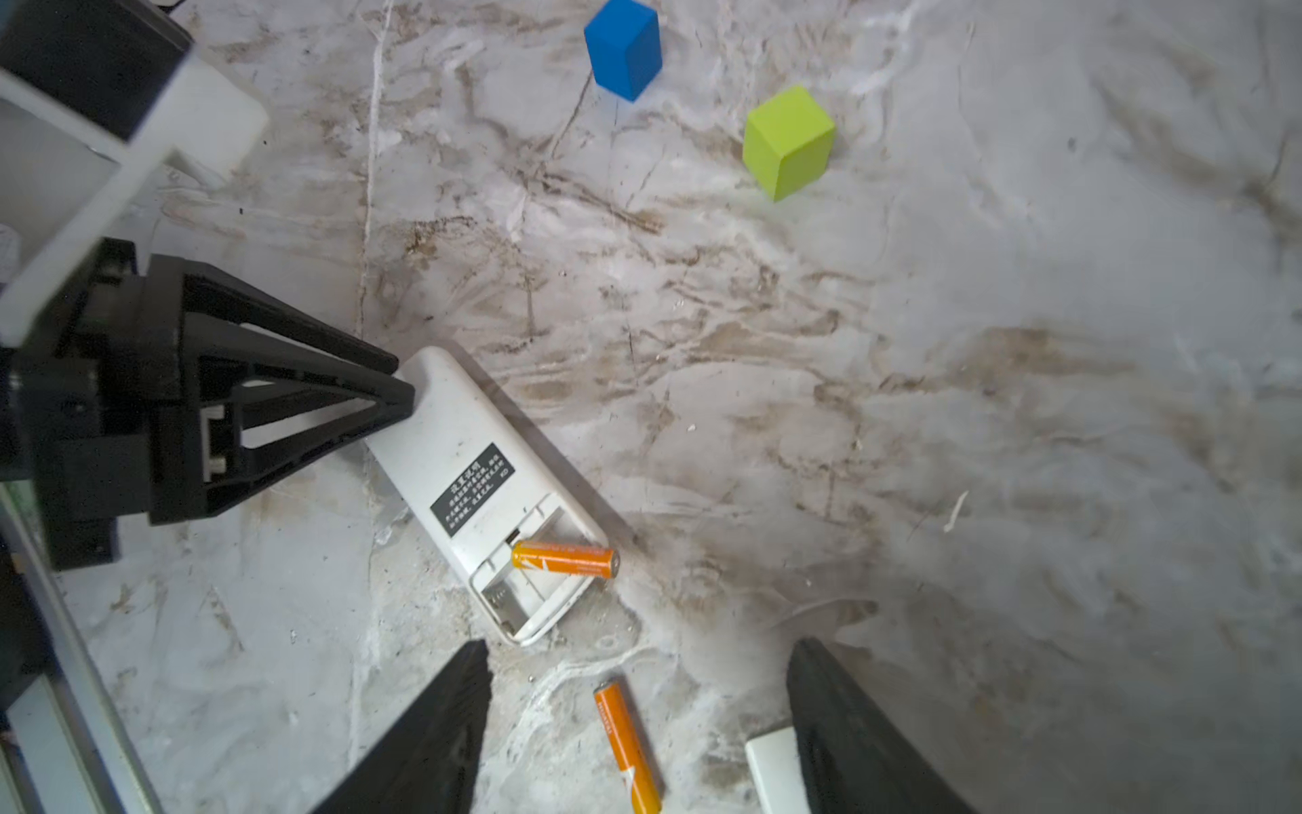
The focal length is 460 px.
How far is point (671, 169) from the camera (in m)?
0.249
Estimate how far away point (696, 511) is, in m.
0.198
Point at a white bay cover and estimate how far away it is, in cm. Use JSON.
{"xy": [774, 774], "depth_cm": 16.4}
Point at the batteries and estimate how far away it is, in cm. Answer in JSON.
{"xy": [563, 558], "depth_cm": 17.8}
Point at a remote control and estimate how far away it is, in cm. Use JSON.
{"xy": [464, 451], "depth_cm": 20.1}
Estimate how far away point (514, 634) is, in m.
0.182
